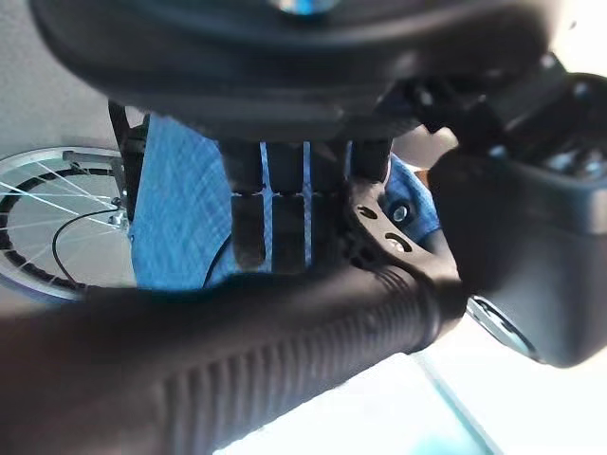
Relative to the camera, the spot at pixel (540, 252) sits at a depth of 0.063 metres.
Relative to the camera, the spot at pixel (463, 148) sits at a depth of 0.064 metres.
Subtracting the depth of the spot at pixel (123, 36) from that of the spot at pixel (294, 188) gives 0.074 metres.
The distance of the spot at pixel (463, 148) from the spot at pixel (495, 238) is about 0.023 metres.
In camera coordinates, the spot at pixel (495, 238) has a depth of 0.070 metres.
